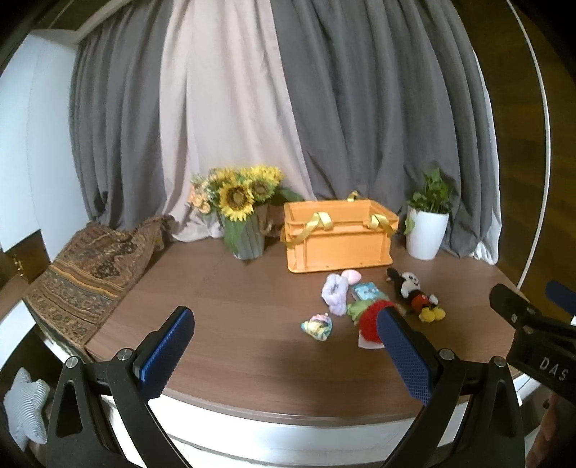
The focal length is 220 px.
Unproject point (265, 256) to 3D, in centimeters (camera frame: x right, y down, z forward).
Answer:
(-6.1, 3.4, 66.5)

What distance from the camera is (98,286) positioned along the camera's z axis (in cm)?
48.0

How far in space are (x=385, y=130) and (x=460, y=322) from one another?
55.1cm

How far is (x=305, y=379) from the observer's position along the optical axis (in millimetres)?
295

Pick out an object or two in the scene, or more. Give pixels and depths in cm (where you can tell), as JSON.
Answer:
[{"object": "orange crate", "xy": [338, 236], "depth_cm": 53.0}, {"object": "red plush strawberry", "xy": [368, 320], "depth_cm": 34.1}, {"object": "patterned cloth", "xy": [90, 266]}, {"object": "small multicoloured plush", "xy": [317, 325], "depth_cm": 36.2}, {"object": "Mickey Mouse doll", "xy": [413, 292], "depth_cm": 40.4}, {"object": "lilac plush", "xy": [334, 293], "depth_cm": 41.6}]

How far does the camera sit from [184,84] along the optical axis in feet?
1.78

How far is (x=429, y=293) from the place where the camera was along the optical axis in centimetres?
44.7

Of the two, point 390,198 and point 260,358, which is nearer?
point 260,358

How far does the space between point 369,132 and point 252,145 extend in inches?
15.02

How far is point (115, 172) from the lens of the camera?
0.68 metres

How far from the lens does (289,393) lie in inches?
10.83

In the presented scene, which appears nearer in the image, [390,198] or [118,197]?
[390,198]

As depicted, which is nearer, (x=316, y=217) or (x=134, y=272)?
(x=316, y=217)

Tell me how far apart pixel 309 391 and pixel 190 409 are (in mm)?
198

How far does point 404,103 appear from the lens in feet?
1.79

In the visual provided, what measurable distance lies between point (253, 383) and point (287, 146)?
24.83 inches

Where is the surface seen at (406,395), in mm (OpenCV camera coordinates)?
(180, 227, 239)

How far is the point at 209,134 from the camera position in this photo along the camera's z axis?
616 mm
